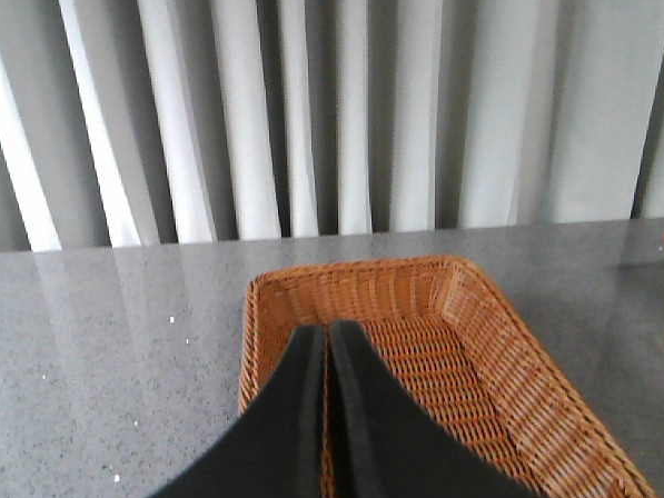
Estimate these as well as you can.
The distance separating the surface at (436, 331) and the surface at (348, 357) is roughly 47 centimetres.
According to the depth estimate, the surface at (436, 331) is 55 centimetres from the camera.
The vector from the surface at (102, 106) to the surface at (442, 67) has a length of 42 centimetres.
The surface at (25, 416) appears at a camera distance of 49 centimetres.
